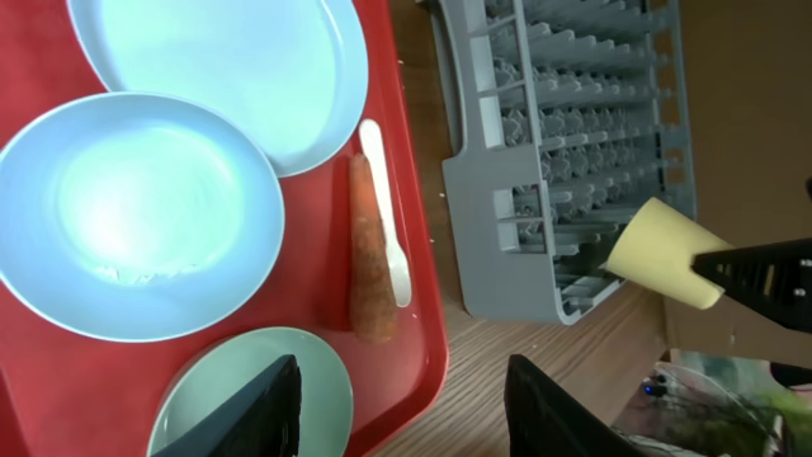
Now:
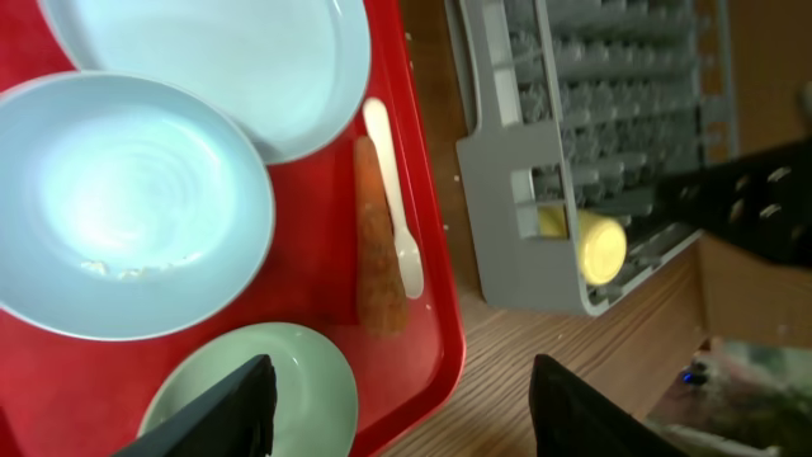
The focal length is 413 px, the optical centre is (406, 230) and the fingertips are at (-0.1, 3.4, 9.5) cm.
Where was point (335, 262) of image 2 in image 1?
[331, 271]
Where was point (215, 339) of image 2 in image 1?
[223, 342]
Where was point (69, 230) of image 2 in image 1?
[84, 237]
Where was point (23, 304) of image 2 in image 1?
[43, 304]
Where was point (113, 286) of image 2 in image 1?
[125, 290]
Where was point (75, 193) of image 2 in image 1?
[92, 202]
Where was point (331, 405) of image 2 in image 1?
[329, 407]
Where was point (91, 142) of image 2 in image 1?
[109, 155]
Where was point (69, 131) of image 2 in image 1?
[90, 144]
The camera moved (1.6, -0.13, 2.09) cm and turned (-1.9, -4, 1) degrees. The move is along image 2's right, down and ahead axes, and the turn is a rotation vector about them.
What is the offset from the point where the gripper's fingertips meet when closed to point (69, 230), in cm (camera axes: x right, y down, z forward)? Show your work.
In image 1: (84, 237)
Lens distortion: small
Corrected for the turn = (84, 237) rotated by (1.9, 4, -1) degrees = (128, 228)
Parallax in x = 128 − 69 = 59 px
Pixels from centre = 128 − 406 = -278 px
Depth = (focal length × move right − pixels from centre × move ahead) / parallax = (413 × 1.6 − (-278) × 2.09) / 59 = (660.8 − (-581.02)) / 59 = 1241.82 / 59 = 21.0 cm
Right of the camera ≈ -17.4 cm
Down from the camera ≈ 0.0 cm
From the fingertips = (right, down, depth) − fingertips = (-17.4, 0.0, 21.0) − (-0.1, 3.4, 9.5) = (-17.3, -3.4, 11.5) cm
If I closed now, would that point be between the fingertips? no
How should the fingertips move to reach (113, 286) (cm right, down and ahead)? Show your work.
In image 1: (125, 290)
Lens distortion: small
Corrected for the turn = (125, 290) rotated by (1.9, 4, -1) degrees = (167, 278)
Parallax in x = 167 − 113 = 54 px
Pixels from centre = 167 − 406 = -239 px
Depth = (focal length × move right − pixels from centre × move ahead) / parallax = (413 × 1.6 − (-239) × 2.09) / 54 = (660.8 − (-499.51)) / 54 = 1160.31 / 54 = 21.5 cm
Right of the camera ≈ -15.4 cm
Down from the camera ≈ 3.0 cm
From the fingertips = (right, down, depth) − fingertips = (-15.4, 3.0, 21.5) − (-0.1, 3.4, 9.5) = (-15.3, -0.4, 12.0) cm
If I closed now, would that point be between the fingertips? no
